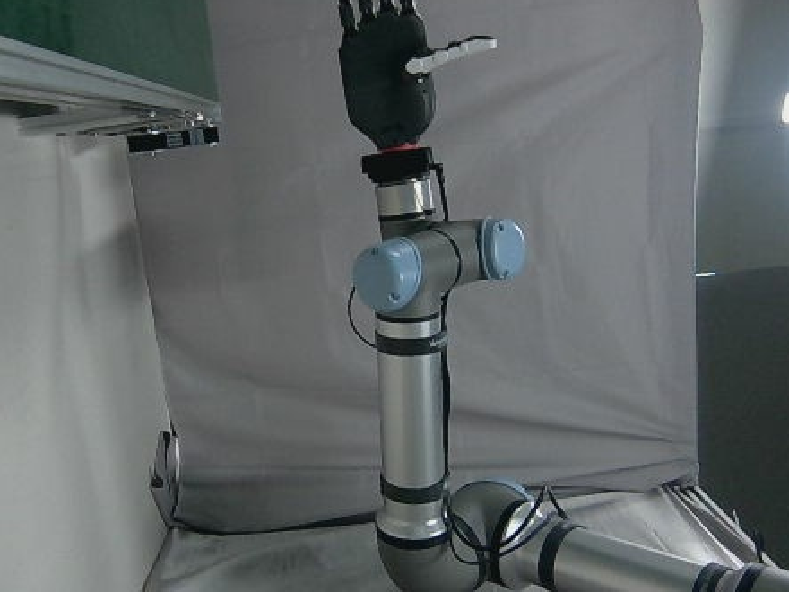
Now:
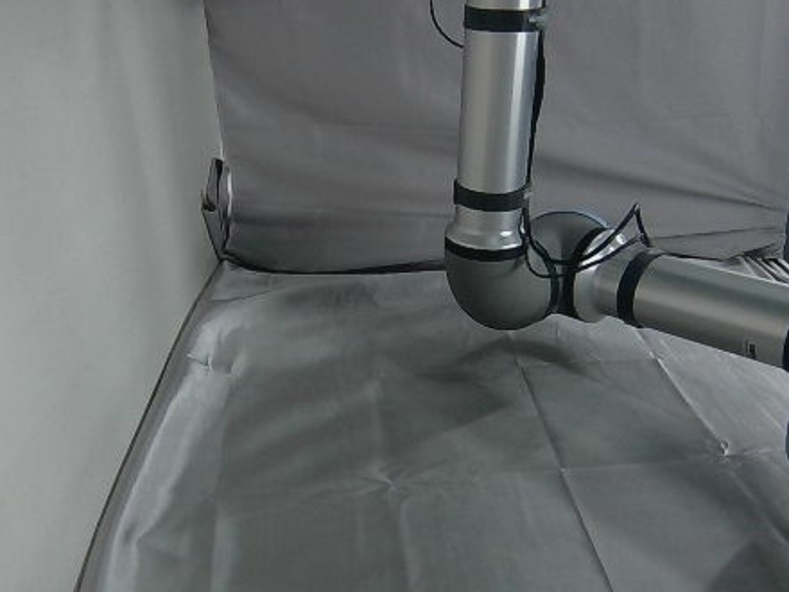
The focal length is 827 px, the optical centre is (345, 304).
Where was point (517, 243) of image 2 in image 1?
[441, 529]
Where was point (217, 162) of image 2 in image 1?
[165, 434]
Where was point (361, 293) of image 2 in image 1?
[306, 555]
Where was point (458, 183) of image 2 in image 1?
[383, 479]
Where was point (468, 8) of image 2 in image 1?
[378, 334]
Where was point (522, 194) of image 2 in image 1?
[442, 486]
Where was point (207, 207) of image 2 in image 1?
[154, 483]
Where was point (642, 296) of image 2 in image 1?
[561, 569]
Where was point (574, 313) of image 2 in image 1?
[502, 582]
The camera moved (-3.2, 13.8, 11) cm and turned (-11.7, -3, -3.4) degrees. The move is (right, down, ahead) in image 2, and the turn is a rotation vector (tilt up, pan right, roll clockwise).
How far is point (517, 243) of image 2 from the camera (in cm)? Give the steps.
Same point in image 1: (441, 529)
Lens distortion: small
Corrected for the turn = (441, 529) rotated by (11.7, 3, 3.4) degrees = (473, 362)
Disparity in y = 362 − 243 = 119 px
Pixels from centre = 362 − 304 = 58 px
Depth = (focal length × move down − pixels from centre × move ahead) / disparity = (827 × 13.8 − 58 × 11) / 119 = (11412.6 − 638) / 119 = 10774.6 / 119 = 90.5 cm
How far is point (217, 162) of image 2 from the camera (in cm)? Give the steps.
Same point in image 1: (165, 434)
Lens distortion: small
Corrected for the turn = (165, 434) rotated by (11.7, 3, 3.4) degrees = (209, 254)
Disparity in y = 254 − 162 = 92 px
Pixels from centre = 254 − 304 = -50 px
Depth = (focal length × move down − pixels from centre × move ahead) / disparity = (827 × 13.8 − (-50) × 11) / 92 = (11412.6 − (-550)) / 92 = 11962.6 / 92 = 130.0 cm
